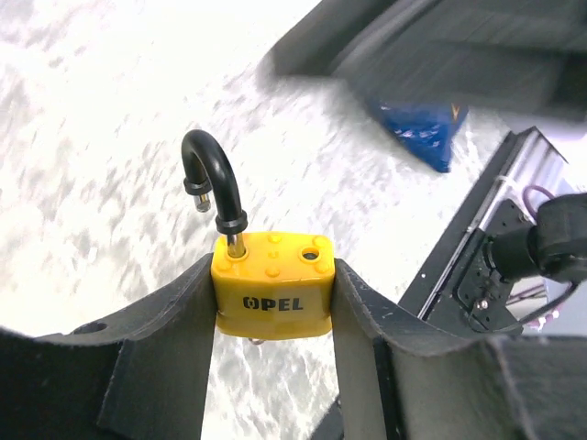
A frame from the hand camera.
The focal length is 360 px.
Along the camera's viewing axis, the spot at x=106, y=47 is 0.368 meters out.
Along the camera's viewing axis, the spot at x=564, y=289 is 0.524 meters out.
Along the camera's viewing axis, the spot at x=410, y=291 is 0.424 meters out.
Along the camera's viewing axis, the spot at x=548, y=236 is 0.385 meters out.
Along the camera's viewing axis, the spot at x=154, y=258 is 0.325 meters out.
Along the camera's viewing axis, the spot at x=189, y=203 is 0.353 meters out.
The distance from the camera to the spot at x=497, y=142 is 0.581 meters.
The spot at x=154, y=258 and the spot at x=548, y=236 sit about 0.407 meters from each other.
